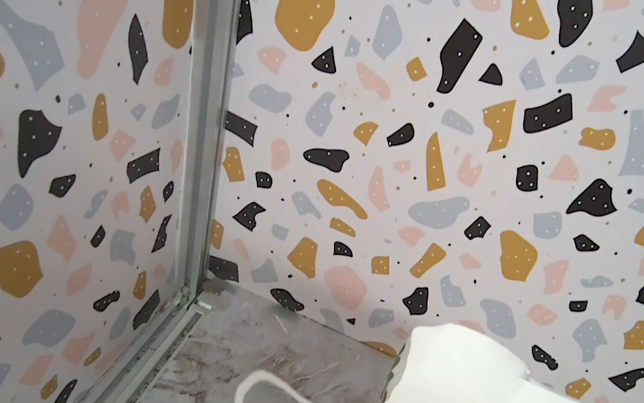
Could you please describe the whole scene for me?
The view looks toward a corner where surfaces are covered in a terrazzo-style print of black, mustard, pink and grey-blue shapes on a pale background. A metallic frame runs along the left side, and the base is a mottled grey-brown surface. Smooth white shapes, one of them a thin curve, are visible along the bottom edge.
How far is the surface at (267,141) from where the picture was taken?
Approx. 22.1 inches.
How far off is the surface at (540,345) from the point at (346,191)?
Approx. 11.6 inches.
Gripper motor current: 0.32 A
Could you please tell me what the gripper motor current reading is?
0.32 A
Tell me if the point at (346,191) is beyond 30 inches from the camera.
No.
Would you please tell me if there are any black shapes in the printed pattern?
Yes, there are.
